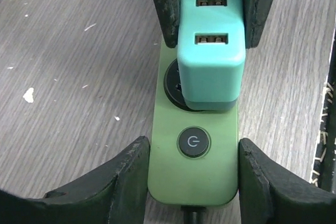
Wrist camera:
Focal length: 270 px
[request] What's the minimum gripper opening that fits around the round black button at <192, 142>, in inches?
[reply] 0.6 in
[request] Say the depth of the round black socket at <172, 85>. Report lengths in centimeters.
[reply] 14.3 cm
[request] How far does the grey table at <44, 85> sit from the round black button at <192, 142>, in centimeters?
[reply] 11.7 cm
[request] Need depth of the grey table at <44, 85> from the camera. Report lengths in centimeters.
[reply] 18.3 cm
